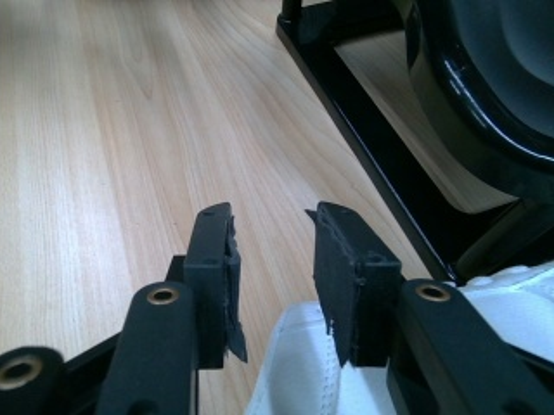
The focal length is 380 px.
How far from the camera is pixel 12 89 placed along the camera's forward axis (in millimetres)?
288

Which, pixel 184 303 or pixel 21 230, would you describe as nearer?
pixel 184 303

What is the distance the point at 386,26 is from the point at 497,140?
24.4 centimetres

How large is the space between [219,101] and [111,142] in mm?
87

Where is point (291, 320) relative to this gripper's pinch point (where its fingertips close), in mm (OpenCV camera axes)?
(7, 31, 20)

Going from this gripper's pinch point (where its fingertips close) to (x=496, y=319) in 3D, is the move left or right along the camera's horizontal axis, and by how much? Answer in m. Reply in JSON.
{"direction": "right", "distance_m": 0.071}

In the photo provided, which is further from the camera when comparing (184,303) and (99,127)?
(99,127)

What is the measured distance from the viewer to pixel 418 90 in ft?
0.56

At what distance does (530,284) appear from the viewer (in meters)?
0.14

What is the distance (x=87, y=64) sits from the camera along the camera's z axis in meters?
0.31

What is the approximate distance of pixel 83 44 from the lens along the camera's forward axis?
32.0 cm

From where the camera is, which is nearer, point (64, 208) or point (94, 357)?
point (94, 357)

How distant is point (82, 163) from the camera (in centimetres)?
25.2

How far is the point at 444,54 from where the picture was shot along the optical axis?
0.15m

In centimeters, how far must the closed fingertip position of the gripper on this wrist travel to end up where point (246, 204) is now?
12.9

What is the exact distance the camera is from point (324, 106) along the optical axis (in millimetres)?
290

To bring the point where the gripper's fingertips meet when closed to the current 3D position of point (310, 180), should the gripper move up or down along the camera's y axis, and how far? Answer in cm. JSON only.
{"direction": "up", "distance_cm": 2.6}

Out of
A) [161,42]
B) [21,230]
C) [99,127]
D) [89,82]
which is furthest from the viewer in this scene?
[161,42]

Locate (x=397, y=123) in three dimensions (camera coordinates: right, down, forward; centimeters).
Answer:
(8.7, -6.2, 28.6)

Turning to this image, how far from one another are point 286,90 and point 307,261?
14.6 cm

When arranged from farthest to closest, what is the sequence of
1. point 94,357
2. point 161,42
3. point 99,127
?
point 161,42
point 99,127
point 94,357

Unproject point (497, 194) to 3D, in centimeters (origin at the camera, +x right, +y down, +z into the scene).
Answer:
(14.1, -0.8, 25.6)

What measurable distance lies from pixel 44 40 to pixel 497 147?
366mm

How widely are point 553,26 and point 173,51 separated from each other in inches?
10.26

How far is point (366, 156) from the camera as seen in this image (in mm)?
257

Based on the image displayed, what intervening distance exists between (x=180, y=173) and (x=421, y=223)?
0.508 feet

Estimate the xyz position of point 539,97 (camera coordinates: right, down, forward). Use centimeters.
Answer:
(9.6, -4.0, 14.7)
